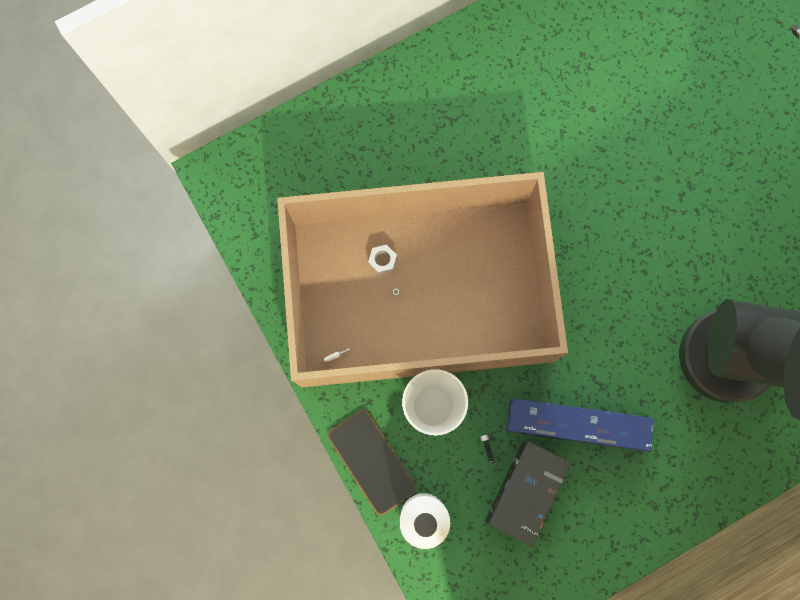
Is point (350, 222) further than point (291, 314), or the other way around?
point (350, 222)

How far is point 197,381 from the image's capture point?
6.196 feet

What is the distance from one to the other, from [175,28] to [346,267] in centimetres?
42.2

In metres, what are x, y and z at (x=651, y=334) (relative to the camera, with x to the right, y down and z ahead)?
(0.381, 0.052, 1.286)

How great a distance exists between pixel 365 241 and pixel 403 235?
2.34 inches

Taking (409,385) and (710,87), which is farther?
(710,87)

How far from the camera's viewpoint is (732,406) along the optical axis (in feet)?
4.151

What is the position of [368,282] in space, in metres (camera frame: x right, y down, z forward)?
(-0.048, -0.027, 1.302)

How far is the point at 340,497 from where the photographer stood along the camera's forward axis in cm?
184.0

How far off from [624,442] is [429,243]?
41.2 cm

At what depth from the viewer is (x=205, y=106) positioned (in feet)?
4.298

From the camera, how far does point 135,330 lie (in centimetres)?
191.1

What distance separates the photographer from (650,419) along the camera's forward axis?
1225 millimetres

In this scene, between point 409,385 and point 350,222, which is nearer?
point 409,385

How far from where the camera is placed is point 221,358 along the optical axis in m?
1.897

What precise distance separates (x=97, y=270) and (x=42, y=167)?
0.937 feet

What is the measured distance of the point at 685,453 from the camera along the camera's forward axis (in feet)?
4.113
